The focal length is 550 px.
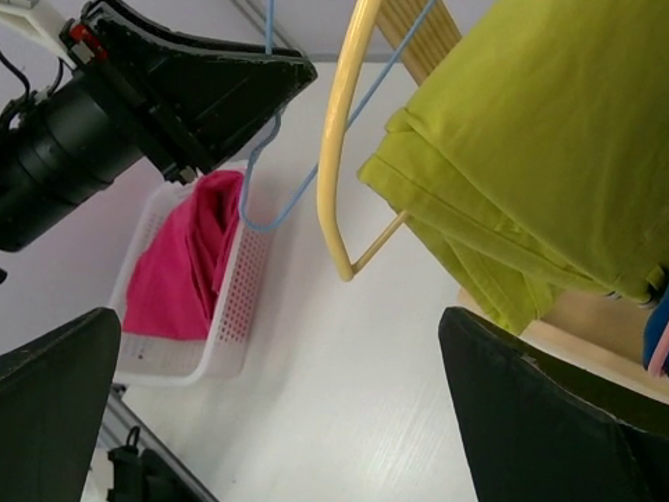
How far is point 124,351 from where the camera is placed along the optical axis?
0.86 m

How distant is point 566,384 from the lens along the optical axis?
9.6 centimetres

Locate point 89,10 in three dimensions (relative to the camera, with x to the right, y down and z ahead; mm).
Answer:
(-118, -116, 251)

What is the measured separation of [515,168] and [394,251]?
0.46 m

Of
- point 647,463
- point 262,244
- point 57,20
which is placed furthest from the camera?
point 262,244

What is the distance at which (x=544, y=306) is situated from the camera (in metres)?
0.39

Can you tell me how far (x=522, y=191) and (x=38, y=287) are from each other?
31.82 inches

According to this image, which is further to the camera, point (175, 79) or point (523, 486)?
point (175, 79)

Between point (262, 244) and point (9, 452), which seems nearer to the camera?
point (9, 452)

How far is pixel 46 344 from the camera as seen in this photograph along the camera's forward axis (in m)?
0.11

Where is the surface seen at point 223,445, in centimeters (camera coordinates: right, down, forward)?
(-15.4, 26.8, 74.4)

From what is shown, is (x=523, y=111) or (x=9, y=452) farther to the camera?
(x=523, y=111)

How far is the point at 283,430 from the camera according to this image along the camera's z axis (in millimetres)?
703

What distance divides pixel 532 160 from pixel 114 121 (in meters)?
0.21

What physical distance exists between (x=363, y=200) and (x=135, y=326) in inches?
16.19

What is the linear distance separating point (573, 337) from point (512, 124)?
12.62 inches

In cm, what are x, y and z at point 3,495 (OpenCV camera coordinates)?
(-5.5, 4.1, 8.6)

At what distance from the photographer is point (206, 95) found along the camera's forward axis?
0.28m

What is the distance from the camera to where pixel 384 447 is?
0.62 metres

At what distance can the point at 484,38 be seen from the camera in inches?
10.11

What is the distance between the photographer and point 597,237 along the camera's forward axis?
319 millimetres

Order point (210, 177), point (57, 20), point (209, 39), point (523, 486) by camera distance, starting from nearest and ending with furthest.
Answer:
point (523, 486)
point (57, 20)
point (209, 39)
point (210, 177)
